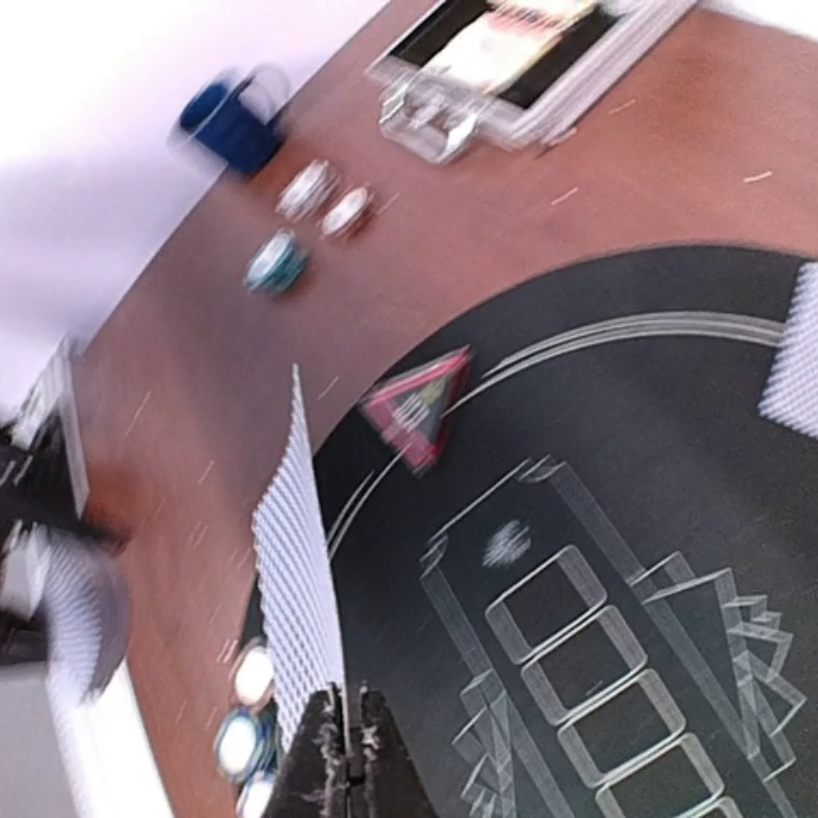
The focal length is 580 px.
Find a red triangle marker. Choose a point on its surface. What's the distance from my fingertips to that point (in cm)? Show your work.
Where the fingertips would meet: pixel (348, 714), depth ≈ 9.2 cm
Red triangle marker: pixel (408, 404), depth ≈ 33.7 cm
Forward = object depth - fingertip depth = 33.7 - 9.2 = 24.5 cm
Right of the fingertips ≈ 3.9 cm
Down from the fingertips ≈ -5.4 cm
Total distance = sqrt(forward^2 + right^2 + down^2) = sqrt(24.5^2 + 3.9^2 + (-5.4)^2) = 25.4 cm
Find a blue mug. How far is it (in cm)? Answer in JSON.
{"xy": [218, 120], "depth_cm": 51.0}
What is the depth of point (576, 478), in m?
0.264
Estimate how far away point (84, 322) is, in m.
0.739
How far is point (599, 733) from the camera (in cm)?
20.9
